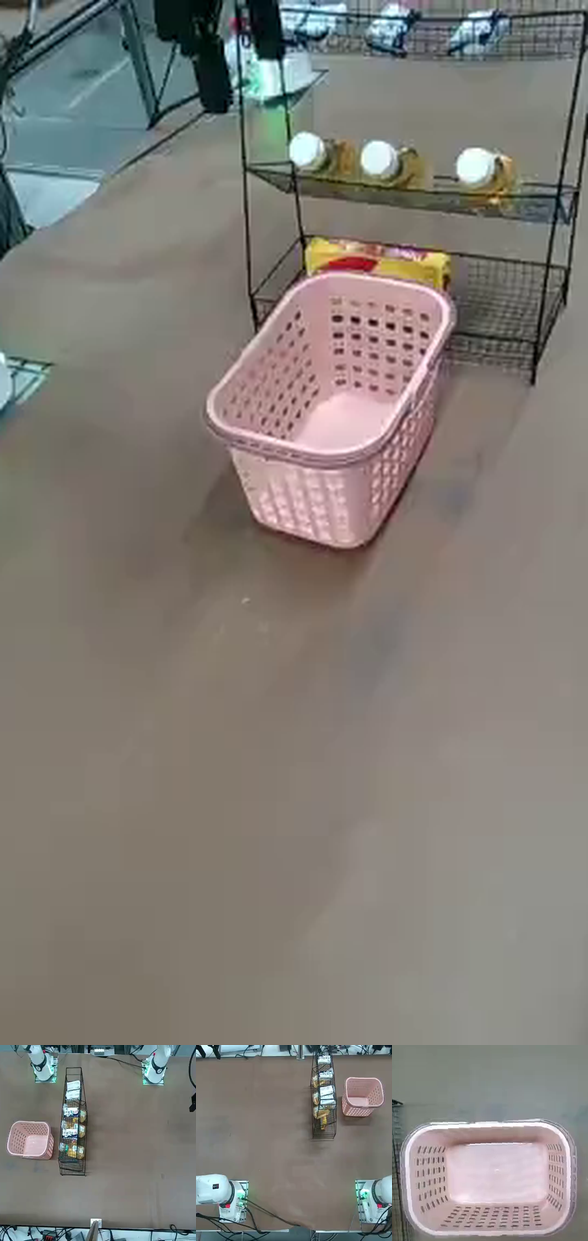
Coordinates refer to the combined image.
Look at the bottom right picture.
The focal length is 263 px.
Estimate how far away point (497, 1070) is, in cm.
59.0
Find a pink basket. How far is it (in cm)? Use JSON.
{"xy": [489, 1223], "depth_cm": 50.8}
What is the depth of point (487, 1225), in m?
0.490
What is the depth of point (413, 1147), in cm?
44.9
